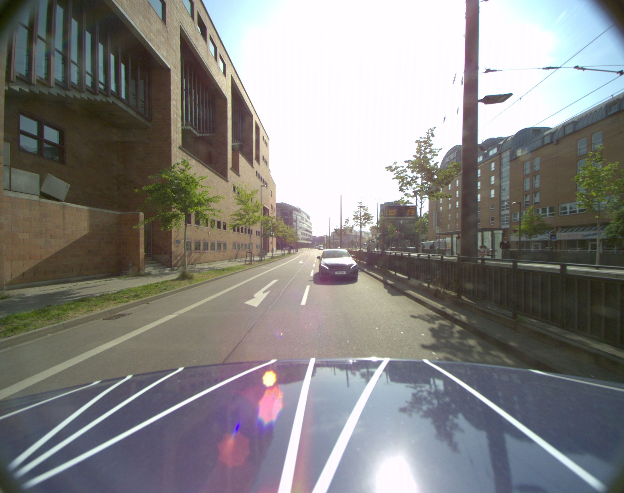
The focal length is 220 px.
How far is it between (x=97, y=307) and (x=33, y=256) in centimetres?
478

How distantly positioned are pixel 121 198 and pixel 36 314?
11162 mm

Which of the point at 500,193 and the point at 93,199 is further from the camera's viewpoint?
the point at 500,193

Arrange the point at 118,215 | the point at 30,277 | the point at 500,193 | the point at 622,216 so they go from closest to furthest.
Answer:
1. the point at 30,277
2. the point at 118,215
3. the point at 622,216
4. the point at 500,193

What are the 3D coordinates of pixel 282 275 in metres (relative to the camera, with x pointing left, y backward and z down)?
(1.90, -13.46, 1.61)

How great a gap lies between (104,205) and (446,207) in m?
70.2

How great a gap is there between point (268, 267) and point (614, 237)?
33582mm

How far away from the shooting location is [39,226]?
8.26 m

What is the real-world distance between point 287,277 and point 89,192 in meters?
12.2

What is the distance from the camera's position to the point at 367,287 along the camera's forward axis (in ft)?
28.5

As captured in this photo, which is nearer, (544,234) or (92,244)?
(92,244)

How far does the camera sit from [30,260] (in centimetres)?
799

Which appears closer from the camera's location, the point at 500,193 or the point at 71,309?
the point at 71,309

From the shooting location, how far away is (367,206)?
19.8 m

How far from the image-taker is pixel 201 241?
17.5m

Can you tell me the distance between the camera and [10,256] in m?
7.48

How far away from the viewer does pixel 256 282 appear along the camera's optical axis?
35.8ft

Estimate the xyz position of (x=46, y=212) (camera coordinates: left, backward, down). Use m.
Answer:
(10.29, -8.45, -1.39)

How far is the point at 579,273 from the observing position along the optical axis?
1019cm

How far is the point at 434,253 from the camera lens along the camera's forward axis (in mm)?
26948

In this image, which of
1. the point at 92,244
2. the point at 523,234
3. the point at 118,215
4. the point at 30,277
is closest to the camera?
the point at 30,277

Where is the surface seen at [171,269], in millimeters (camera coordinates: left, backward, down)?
(9055, -14034, 1338)

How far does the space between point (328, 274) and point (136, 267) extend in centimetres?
1006
